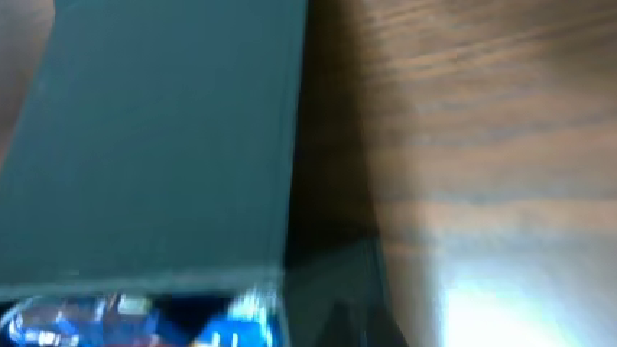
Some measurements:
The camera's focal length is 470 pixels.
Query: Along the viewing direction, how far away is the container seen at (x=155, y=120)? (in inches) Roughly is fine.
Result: about 8 inches
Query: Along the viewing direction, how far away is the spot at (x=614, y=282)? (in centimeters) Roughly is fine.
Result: about 17 centimeters
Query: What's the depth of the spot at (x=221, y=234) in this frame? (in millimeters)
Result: about 168 millimeters
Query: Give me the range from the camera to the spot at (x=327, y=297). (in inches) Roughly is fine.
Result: about 7 inches
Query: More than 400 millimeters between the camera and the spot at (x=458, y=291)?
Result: no
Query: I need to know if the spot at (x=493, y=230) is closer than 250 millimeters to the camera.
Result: yes
